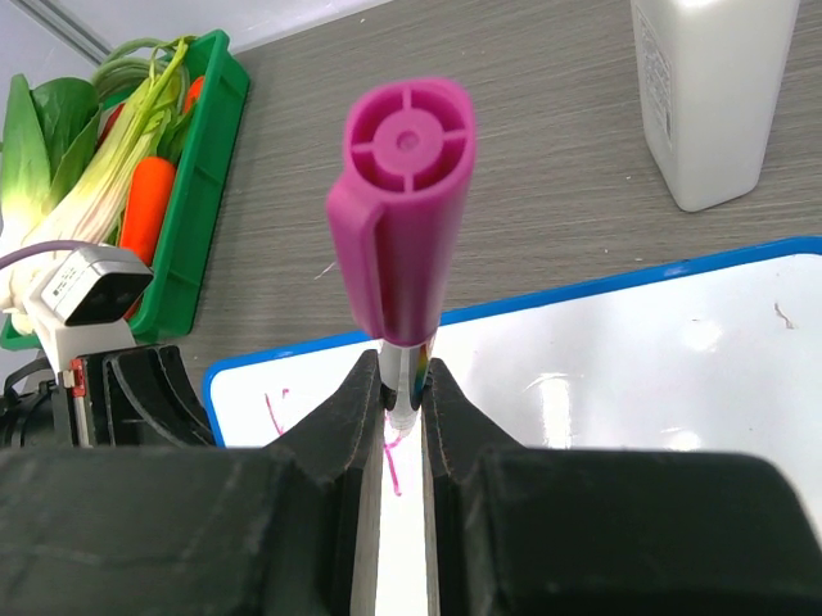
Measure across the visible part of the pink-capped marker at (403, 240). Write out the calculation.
True size ≈ 1.4 cm
Edges: (329, 224), (452, 251)
Size in the image = √((452 − 329)² + (251 − 224)²) = 126 px
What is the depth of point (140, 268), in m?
0.303
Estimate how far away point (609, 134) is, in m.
0.370
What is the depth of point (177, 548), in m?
0.031
